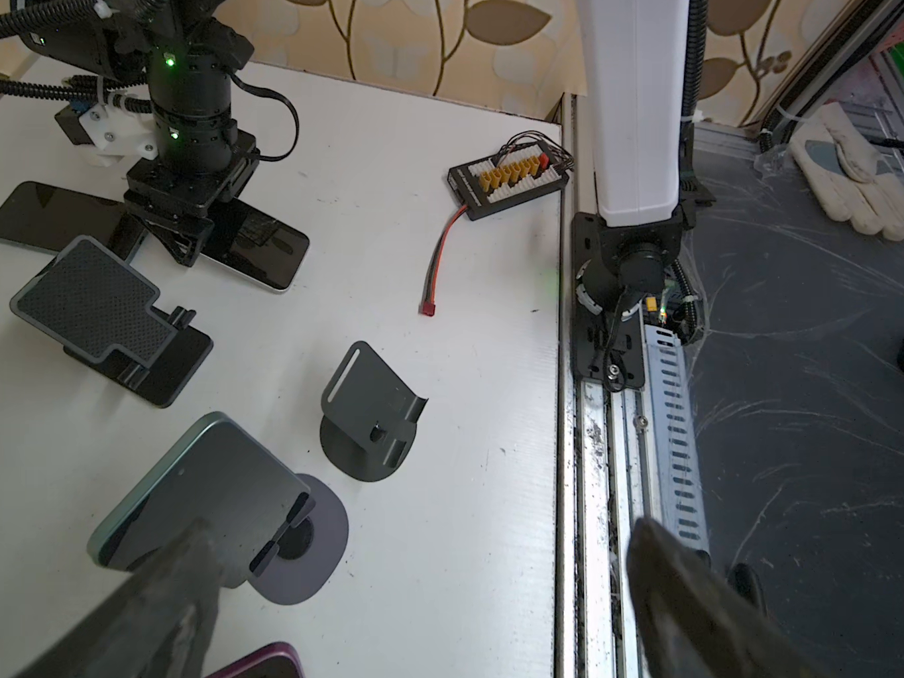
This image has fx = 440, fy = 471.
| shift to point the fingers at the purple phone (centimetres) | left: 6.9, down: 15.4 |
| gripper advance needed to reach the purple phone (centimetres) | 5.0 |
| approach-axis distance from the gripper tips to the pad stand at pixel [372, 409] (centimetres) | 19.8 |
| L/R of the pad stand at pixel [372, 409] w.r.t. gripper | left |
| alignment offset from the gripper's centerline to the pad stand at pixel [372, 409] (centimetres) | left: 4.1, down: 13.9 |
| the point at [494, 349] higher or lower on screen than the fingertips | higher |
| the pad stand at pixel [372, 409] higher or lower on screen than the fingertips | higher |
